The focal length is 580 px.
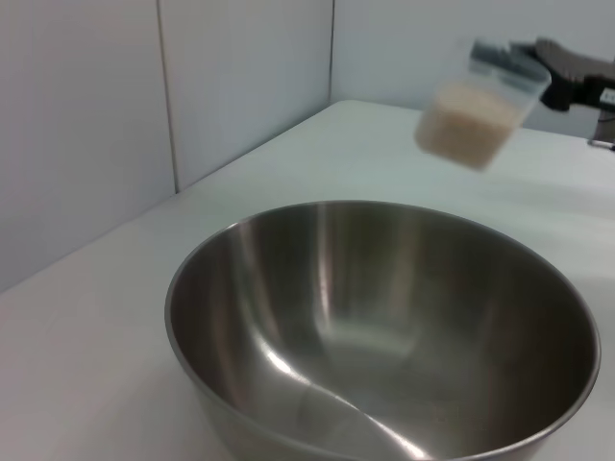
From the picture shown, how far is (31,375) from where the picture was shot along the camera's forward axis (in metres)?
0.378

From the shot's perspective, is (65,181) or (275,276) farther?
(65,181)

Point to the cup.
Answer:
(471, 119)

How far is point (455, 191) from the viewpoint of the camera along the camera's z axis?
62.7 cm

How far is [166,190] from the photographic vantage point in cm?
59.4

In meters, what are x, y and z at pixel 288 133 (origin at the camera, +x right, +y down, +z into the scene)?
(-0.016, -0.131, 0.770)

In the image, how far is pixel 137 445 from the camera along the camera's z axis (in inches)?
13.05

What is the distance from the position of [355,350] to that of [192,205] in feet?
0.864

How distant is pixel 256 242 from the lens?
1.250 feet

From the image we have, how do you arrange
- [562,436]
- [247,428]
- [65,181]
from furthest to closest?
[65,181]
[562,436]
[247,428]

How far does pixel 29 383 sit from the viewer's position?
371mm

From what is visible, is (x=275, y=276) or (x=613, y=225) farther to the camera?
(x=613, y=225)

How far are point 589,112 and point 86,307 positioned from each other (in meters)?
0.701

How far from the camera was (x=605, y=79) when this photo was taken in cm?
43.0

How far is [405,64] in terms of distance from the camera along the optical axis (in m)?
0.855

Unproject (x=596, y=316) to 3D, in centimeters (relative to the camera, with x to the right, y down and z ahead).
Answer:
(22.0, 6.3, 44.2)

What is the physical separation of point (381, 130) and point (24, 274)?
49.1cm

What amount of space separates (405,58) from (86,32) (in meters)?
0.515
